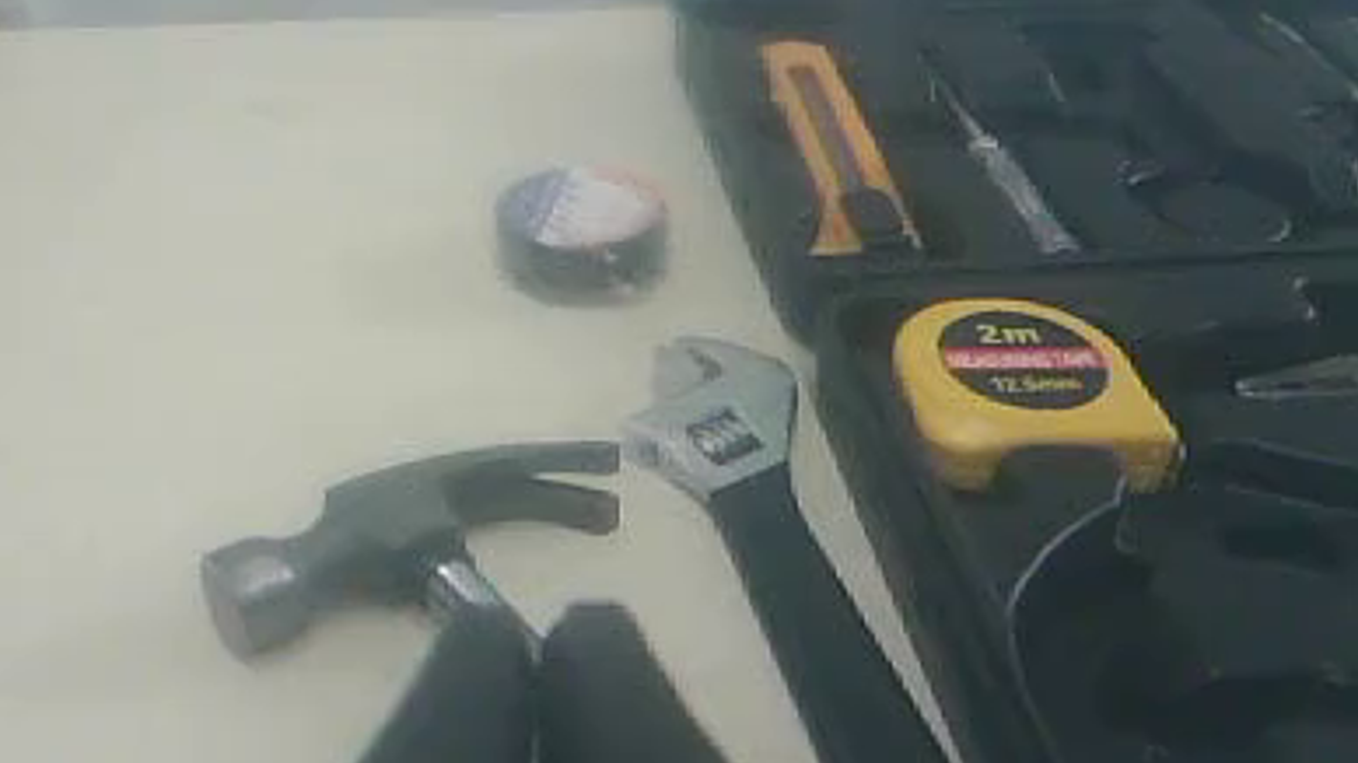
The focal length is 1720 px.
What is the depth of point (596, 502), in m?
0.41
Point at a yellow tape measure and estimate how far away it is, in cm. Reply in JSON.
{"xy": [999, 379], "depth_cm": 40.4}
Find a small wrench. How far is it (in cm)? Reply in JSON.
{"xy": [712, 432], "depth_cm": 43.5}
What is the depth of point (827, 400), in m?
0.43
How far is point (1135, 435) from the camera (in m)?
0.40
